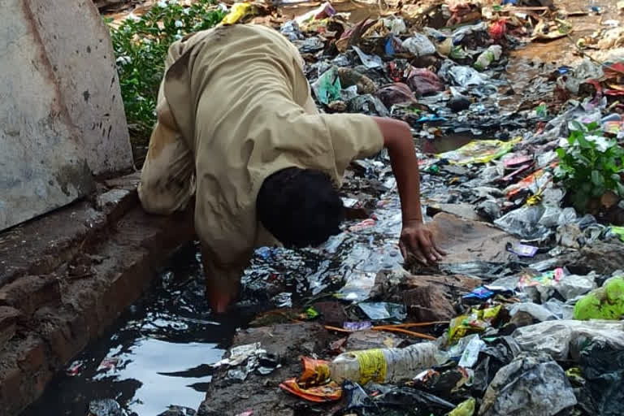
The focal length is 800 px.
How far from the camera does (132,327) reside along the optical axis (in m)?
3.62

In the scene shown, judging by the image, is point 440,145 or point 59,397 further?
point 440,145

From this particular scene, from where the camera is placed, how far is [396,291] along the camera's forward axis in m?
3.43

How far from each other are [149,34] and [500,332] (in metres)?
3.28

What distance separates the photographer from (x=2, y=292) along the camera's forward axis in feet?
10.1

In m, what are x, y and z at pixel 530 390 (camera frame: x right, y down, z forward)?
(0.63, 0.52, 2.30)

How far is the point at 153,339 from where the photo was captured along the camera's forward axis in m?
3.55

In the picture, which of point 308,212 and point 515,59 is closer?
point 308,212

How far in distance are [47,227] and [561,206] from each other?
2.56 m

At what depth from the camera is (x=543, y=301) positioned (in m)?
3.14

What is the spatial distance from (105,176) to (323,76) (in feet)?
9.02

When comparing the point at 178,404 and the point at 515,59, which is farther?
the point at 515,59

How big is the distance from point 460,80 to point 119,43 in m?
3.56

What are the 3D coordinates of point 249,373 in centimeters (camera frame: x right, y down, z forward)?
(-23, 61, 294)

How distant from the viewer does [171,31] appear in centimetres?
504

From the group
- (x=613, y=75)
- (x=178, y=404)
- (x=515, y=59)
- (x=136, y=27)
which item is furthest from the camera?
(x=515, y=59)

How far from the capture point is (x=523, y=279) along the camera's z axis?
3391 mm

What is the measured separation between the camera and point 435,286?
3377 millimetres

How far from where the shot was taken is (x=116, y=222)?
13.1 feet

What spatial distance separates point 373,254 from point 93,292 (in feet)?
4.74

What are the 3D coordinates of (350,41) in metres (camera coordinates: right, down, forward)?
(0.38, -1.65, 7.96)

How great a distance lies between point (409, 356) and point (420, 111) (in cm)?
428

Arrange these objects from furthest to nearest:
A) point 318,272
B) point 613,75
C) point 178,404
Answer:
point 613,75, point 318,272, point 178,404
